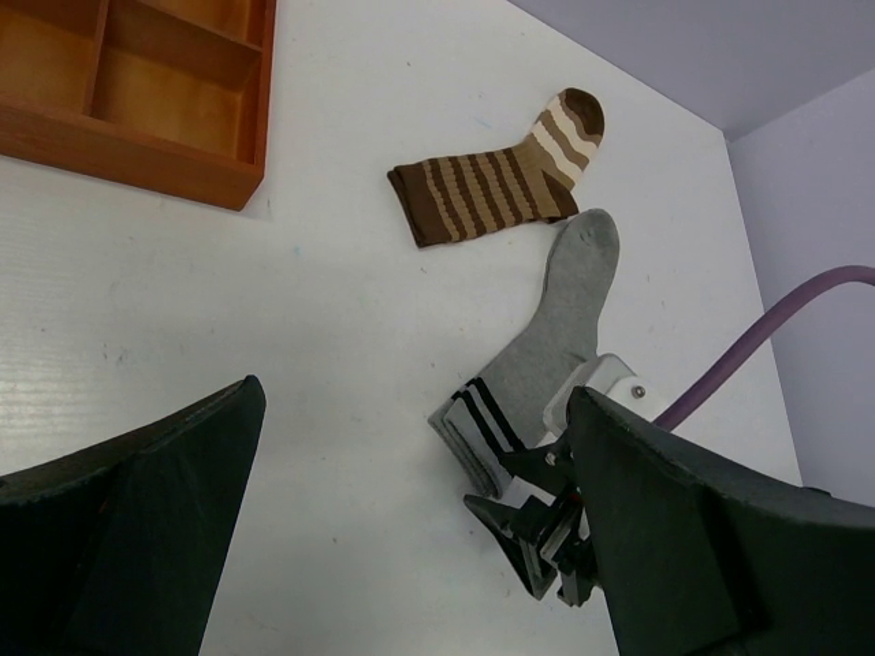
Q1. To slide the wooden compartment tray at (144, 94) away from the centre of the photo, which side of it should I push, right or left?
A1. right

Q2. If you slide a sheet of paper up over the printed photo from its bottom edge, which of the grey sock at (494, 416) or the brown sock at (466, 197) gets hidden first?
A2. the grey sock

